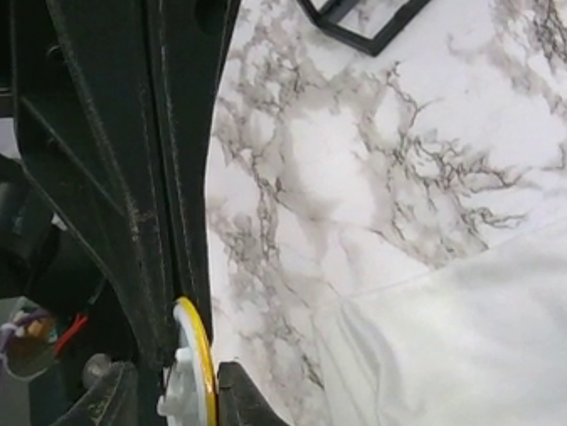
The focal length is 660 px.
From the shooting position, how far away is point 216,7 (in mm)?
152

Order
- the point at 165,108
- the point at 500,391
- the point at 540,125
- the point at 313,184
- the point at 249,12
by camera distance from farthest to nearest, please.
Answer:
the point at 249,12 > the point at 313,184 > the point at 540,125 > the point at 500,391 > the point at 165,108

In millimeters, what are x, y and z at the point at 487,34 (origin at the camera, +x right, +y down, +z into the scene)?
(136, -119, 481)

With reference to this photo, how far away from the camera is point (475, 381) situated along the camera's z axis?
35.2 cm

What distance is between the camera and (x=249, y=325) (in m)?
0.447

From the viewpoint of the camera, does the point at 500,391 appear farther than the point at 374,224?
No

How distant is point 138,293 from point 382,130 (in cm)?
34.9

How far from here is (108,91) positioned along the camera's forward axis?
0.143m

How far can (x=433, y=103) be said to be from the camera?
0.472 metres

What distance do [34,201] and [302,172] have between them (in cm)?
19.5

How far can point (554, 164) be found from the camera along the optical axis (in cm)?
40.2

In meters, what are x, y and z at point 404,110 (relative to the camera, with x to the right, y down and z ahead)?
(0.082, -0.069, 0.481)

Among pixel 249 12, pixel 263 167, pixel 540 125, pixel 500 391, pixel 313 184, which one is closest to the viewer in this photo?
pixel 500 391

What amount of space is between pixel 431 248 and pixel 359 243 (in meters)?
0.049

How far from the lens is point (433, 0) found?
1.726 feet

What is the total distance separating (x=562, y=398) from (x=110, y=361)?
30.8 centimetres

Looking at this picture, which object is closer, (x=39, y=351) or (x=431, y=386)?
(x=431, y=386)

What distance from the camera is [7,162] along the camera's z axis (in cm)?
44.9

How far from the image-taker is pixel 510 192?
40.5 centimetres

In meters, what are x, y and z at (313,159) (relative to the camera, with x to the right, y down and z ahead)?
(0.021, -0.038, 0.500)

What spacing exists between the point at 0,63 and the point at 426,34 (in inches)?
15.20

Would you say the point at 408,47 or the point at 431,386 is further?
the point at 408,47

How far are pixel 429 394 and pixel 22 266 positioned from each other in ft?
0.940
